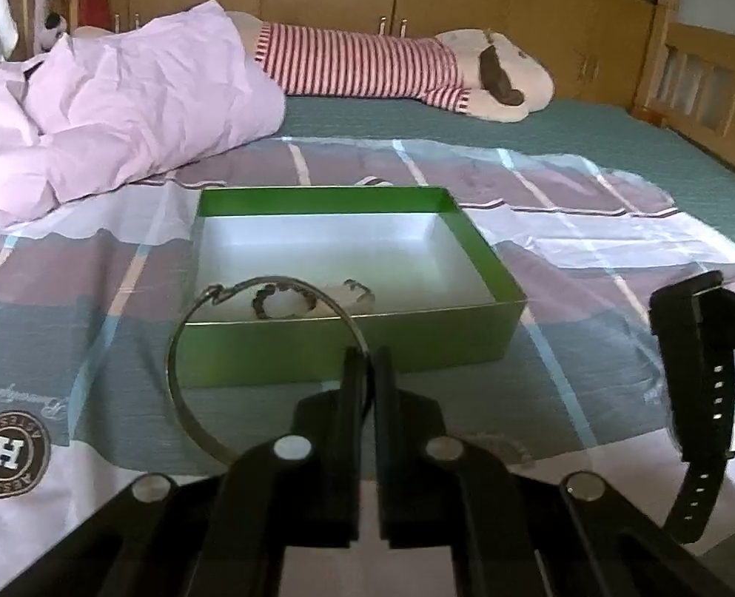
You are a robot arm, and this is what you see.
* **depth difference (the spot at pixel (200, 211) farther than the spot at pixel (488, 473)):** 35.1 cm
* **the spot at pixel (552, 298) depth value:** 48.0 cm
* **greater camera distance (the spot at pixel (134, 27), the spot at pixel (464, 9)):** the spot at pixel (464, 9)
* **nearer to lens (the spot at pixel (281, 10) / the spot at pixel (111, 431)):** the spot at pixel (111, 431)
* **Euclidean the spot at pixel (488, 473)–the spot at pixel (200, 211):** 41.5 cm
